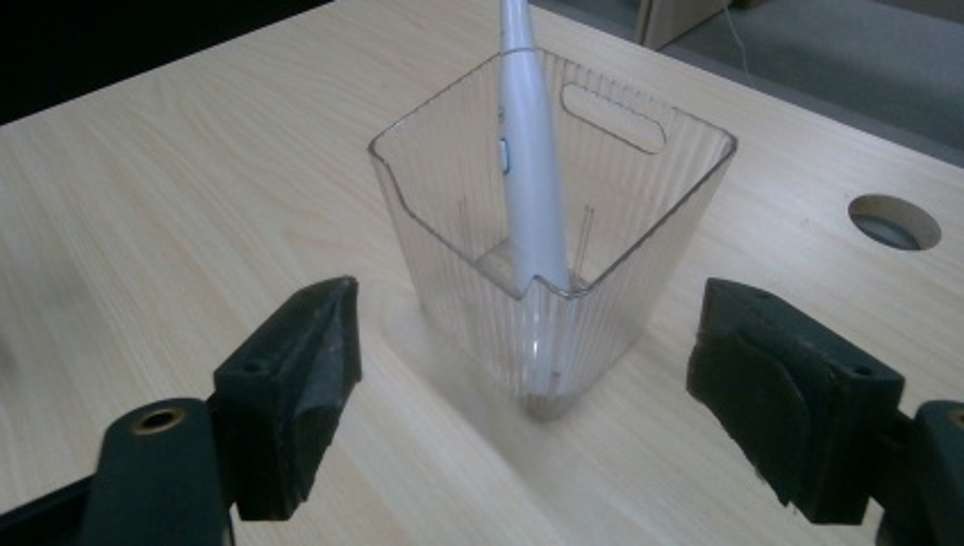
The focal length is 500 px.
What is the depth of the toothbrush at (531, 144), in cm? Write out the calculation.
Real span ≈ 2.2 cm
Edge pixels: (500, 148), (552, 143)
Span in pixels = √((552 - 500)² + (148 - 143)²) = 52 px
Depth = focal length × real span / span in pixels = 500 × 2.2 / 52 = 21.2 cm
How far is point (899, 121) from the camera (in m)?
1.413
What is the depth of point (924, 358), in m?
0.245
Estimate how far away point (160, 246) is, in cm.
30.6
